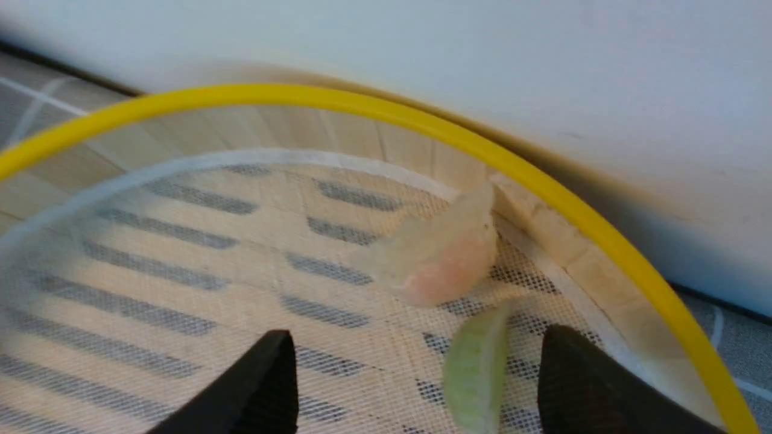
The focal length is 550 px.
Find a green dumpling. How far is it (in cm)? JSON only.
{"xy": [476, 367], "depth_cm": 16.4}
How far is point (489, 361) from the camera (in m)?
0.164
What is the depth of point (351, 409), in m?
0.168
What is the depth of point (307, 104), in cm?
16.2
